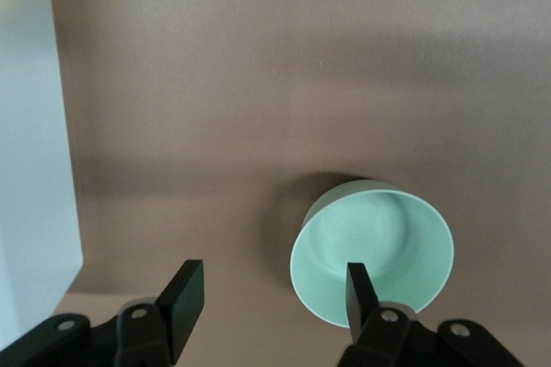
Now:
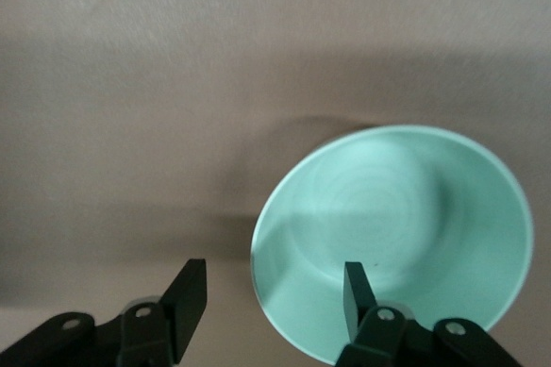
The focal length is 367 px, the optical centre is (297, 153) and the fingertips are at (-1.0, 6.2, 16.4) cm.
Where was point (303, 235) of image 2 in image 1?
[316, 244]
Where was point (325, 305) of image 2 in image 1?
[332, 290]
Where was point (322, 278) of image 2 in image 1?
[329, 273]
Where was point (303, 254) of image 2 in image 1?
[317, 257]
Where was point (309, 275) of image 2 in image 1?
[321, 270]
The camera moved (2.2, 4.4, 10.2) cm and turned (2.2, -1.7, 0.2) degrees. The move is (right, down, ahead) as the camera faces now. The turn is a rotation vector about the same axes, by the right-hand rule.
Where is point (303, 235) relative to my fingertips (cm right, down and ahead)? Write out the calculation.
Same point in image 1: (316, 244)
Lens distortion: small
With the camera's turn undone = (316, 244) rotated by (-2.2, 1.7, -0.2) degrees = (328, 259)
Disparity in x = 328 - 303 = 25 px
Pixels from centre = 328 - 297 = 31 px
Depth = (focal length * move right - pixels from centre * move ahead) / disparity = (367 * 2.2 - 31 * 10.2) / 25 = (807.4 - 316.2) / 25 = 491.2 / 25 = 19.6 cm
Right of the camera = (x - centre x) * depth / focal length = (303 - 297) * 19.6 / 367 = 0.3 cm
Down from the camera = (y - centre y) * depth / focal length = (235 - 153) * 19.6 / 367 = 4.4 cm
From the fingertips = (right, down, depth) - fingertips = (0.3, 4.4, 19.6) - (-1.0, 6.2, 16.4) = (1.3, -1.8, 3.2) cm
Between the fingers? no
